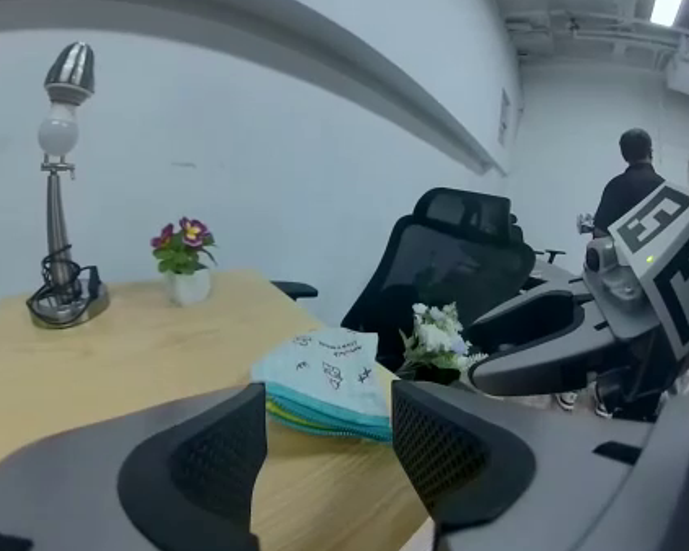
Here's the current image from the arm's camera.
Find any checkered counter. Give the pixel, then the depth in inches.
not found
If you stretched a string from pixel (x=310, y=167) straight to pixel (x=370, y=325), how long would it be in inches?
24.6
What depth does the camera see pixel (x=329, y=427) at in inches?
7.3
